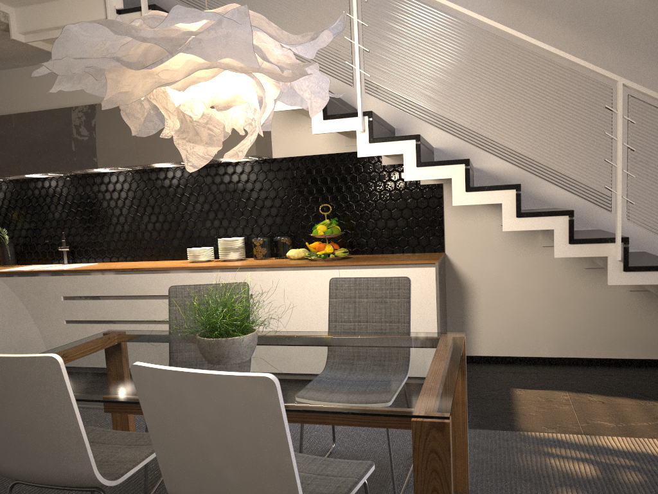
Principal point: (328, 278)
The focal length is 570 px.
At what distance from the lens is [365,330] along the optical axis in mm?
2884

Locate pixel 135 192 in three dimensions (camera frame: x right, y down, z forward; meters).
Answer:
(-1.73, -0.77, 5.11)

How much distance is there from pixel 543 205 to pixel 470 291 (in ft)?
2.75

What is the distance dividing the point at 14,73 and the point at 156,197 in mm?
1865

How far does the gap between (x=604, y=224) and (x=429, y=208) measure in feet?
4.14

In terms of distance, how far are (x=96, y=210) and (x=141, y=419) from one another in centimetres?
241

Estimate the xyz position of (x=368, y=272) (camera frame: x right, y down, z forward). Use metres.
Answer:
(0.28, -0.04, 4.02)

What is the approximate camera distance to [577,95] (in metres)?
3.21

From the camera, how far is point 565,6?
4009 mm

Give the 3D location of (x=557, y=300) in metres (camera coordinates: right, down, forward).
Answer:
(1.72, 0.17, 4.28)

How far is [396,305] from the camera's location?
9.32 ft

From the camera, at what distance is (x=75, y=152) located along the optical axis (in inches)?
190

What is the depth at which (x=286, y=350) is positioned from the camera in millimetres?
2311

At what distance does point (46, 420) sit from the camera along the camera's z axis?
1.65 m

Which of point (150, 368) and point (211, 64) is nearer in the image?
point (150, 368)

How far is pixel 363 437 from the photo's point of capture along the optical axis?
3163 millimetres

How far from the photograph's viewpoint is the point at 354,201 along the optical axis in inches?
180

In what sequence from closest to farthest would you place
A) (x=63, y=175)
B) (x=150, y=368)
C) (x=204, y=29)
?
(x=150, y=368), (x=204, y=29), (x=63, y=175)

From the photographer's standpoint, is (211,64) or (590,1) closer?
(211,64)

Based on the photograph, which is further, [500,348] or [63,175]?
[63,175]

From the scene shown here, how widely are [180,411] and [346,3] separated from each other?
9.63 ft

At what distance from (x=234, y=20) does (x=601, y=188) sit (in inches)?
97.0

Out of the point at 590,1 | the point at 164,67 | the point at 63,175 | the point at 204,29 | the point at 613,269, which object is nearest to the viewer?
the point at 204,29
